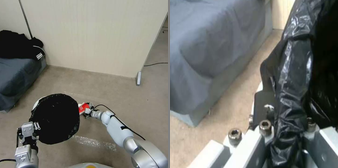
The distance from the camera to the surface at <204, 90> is 54 centimetres.
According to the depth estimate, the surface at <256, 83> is 76 centimetres from the camera.
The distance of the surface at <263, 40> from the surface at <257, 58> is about 14 centimetres.
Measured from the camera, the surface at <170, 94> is 50 centimetres away.
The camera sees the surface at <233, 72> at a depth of 79 centimetres.
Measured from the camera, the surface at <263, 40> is 100 centimetres away.
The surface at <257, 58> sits 91 centimetres from the camera.
